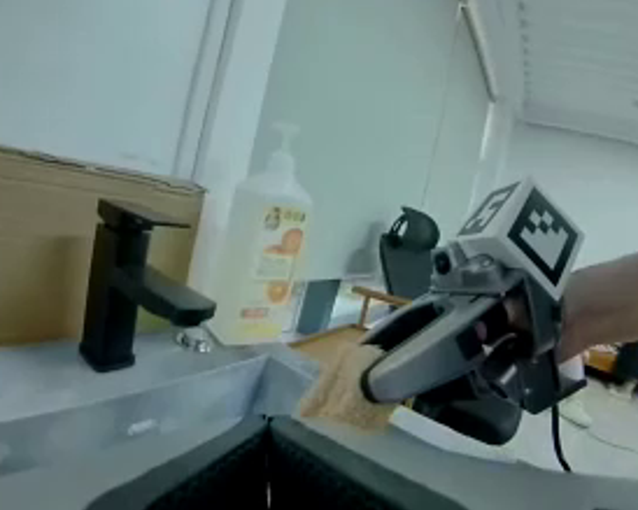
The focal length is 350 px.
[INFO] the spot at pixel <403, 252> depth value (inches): 56.3
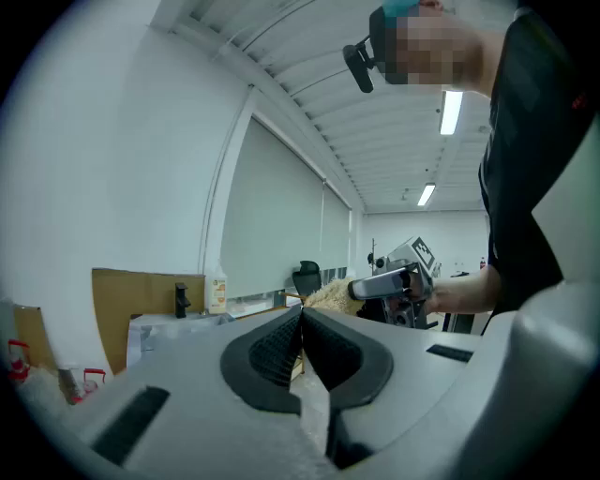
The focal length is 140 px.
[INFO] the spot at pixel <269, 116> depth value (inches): 50.5
